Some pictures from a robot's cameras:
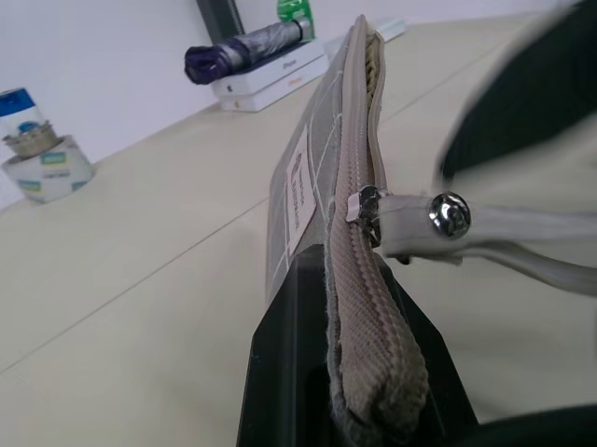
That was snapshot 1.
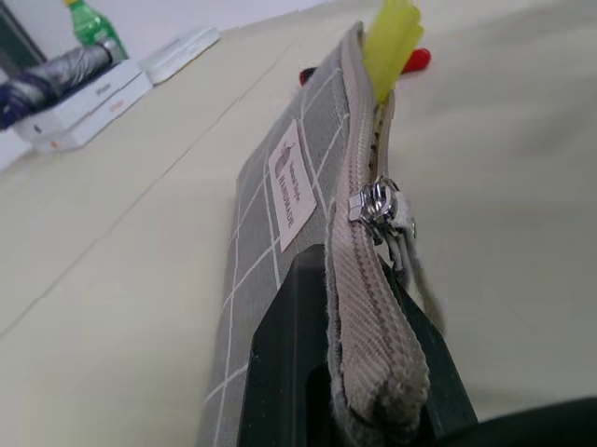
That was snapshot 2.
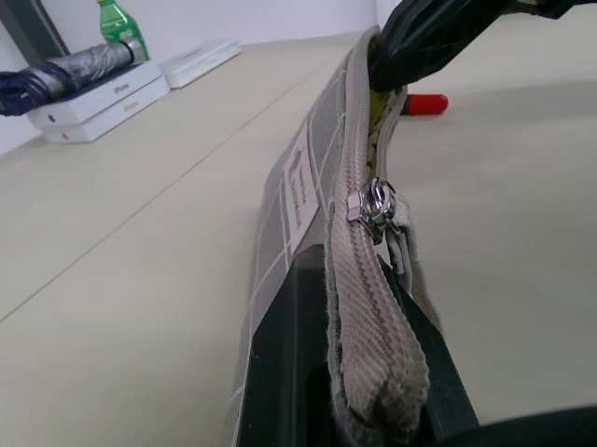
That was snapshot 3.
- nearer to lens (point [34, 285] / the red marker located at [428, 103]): point [34, 285]
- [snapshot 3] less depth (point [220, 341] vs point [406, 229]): point [406, 229]
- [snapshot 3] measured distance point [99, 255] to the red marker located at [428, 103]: 283 mm
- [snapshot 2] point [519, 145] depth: 187 mm
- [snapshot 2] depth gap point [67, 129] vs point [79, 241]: 161 mm
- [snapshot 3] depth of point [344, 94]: 126 mm
